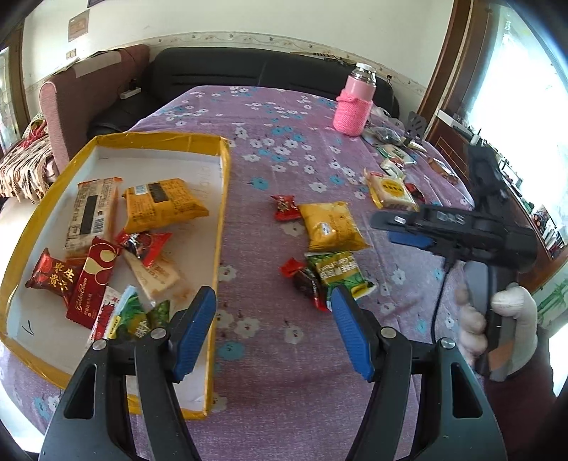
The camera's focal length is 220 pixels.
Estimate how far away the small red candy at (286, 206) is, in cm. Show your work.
True size ≈ 3.3 cm
Edge pixels: (284, 195), (289, 221)
Apparent size = √((289 - 284)² + (221 - 195)²) = 26 px
Depth = focal length × true size / apparent size = 220 × 3.3 / 26 = 27.9 cm
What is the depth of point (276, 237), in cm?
24.2
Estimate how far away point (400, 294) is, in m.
0.218
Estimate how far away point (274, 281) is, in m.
0.206
